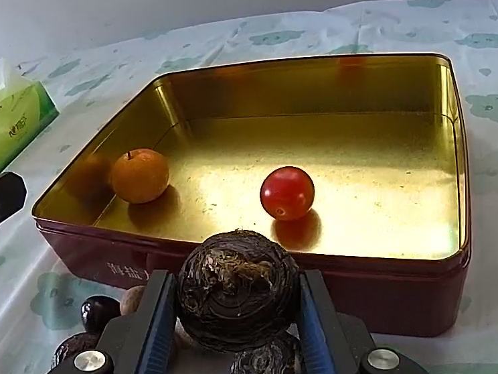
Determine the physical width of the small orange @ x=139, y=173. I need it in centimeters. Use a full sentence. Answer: The small orange @ x=139, y=173 measures 4.1 centimeters across.
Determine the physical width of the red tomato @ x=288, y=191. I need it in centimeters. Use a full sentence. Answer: The red tomato @ x=288, y=191 measures 3.0 centimeters across.
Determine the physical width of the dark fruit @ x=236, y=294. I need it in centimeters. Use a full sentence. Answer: The dark fruit @ x=236, y=294 measures 3.4 centimeters across.
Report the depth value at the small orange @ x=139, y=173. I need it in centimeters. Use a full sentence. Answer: In camera coordinates, the small orange @ x=139, y=173 has a depth of 27.1 centimeters.
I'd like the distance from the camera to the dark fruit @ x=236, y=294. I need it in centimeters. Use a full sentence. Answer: Looking through the camera, the dark fruit @ x=236, y=294 is about 10.8 centimeters away.
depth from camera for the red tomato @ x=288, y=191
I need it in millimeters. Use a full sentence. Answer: Looking through the camera, the red tomato @ x=288, y=191 is about 222 millimeters away.
